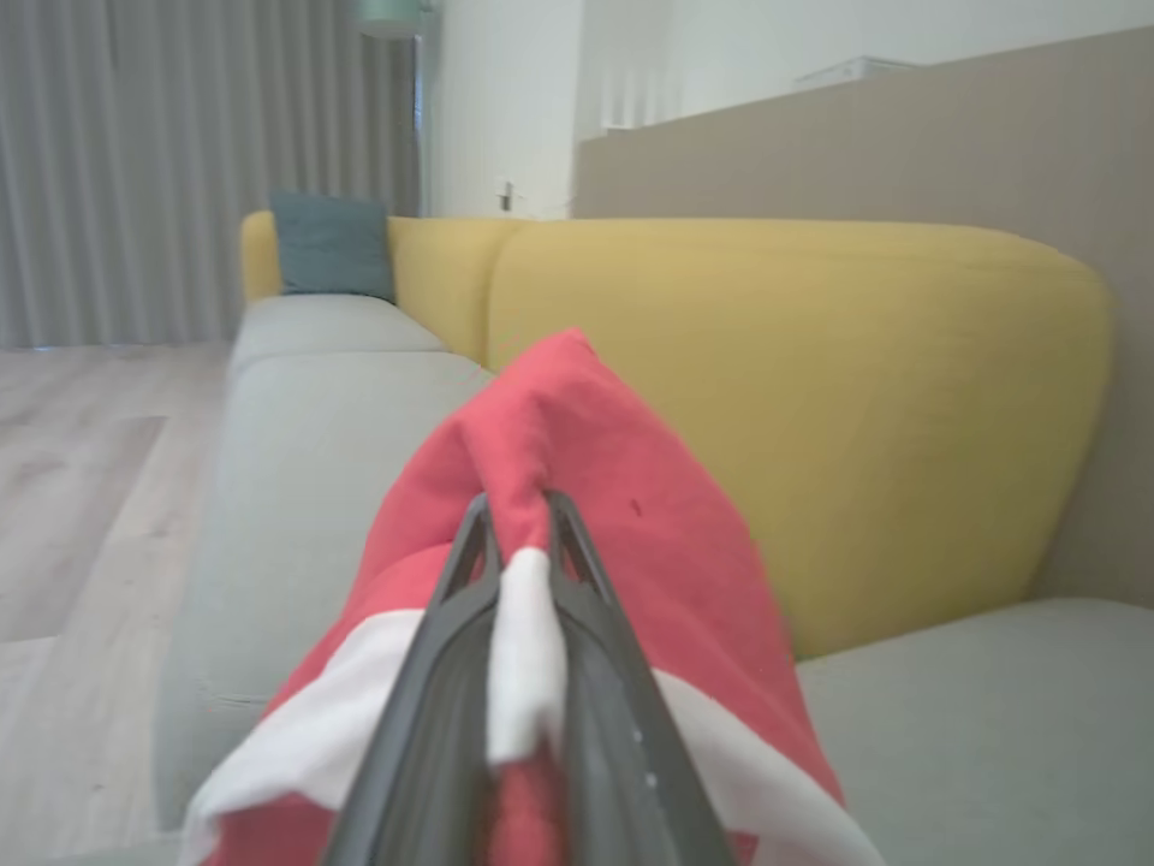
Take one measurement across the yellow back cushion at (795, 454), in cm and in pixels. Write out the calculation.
True size: about 43.6 cm
Opposite edges: (790, 621), (802, 222)
Size in pixels = sqrt((802 - 790)^2 + (621 - 222)^2) = 399 px
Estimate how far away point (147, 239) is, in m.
2.923
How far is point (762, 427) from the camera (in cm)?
64.4
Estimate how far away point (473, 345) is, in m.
1.597
